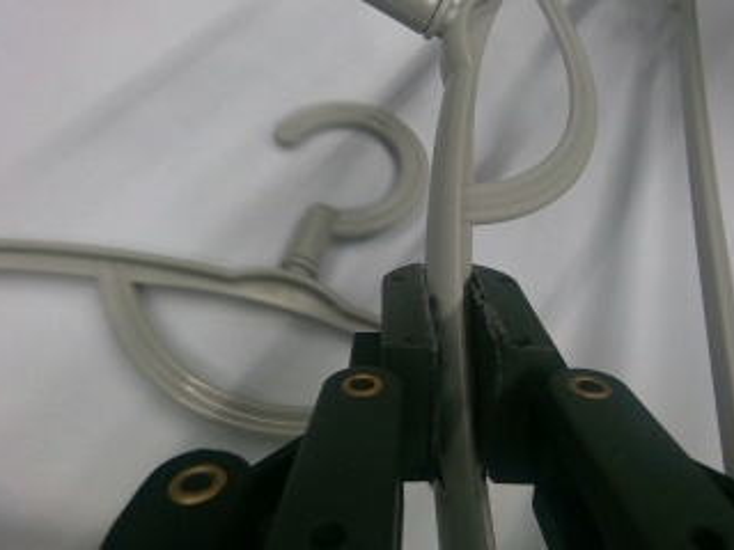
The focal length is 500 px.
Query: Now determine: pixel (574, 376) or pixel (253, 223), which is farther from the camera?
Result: pixel (253, 223)
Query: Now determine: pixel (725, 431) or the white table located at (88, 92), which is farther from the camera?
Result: white table located at (88, 92)
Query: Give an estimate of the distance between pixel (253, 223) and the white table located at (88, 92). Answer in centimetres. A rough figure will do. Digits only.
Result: 10
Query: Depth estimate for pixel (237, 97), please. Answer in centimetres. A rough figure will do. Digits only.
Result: 22
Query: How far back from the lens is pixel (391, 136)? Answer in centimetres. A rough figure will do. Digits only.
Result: 20
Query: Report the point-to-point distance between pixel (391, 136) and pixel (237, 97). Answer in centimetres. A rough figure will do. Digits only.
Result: 7
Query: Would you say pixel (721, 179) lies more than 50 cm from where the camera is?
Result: no
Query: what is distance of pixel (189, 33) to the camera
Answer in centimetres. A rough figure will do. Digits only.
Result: 23
